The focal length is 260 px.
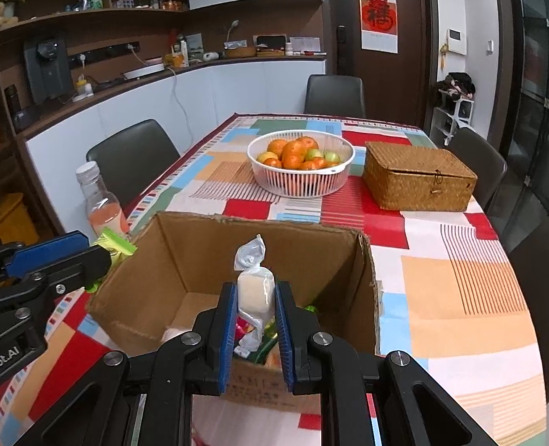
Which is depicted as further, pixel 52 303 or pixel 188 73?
pixel 188 73

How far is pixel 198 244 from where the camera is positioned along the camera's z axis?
0.966 feet

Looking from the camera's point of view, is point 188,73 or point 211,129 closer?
point 188,73

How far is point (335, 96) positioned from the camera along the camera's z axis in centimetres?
149.7

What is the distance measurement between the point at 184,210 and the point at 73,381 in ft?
1.33

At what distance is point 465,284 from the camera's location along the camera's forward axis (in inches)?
13.66

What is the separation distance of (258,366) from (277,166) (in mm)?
460

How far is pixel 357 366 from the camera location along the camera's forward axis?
6.5cm

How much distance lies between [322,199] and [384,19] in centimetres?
216.5

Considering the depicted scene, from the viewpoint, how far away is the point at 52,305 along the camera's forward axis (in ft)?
0.23

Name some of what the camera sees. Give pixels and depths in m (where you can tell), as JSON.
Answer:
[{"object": "green packet", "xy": [115, 243]}, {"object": "white wrapped candy", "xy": [255, 287], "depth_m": 0.116}]

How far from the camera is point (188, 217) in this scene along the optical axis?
10.80 inches

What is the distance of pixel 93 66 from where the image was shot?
1083 millimetres

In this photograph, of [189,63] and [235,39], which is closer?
[189,63]

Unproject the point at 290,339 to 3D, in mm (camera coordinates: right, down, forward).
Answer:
(6, 38, 79)

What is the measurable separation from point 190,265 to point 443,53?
95.59 inches

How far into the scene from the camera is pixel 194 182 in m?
0.64

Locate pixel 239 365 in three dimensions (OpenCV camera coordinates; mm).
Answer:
(-20, 88, 142)
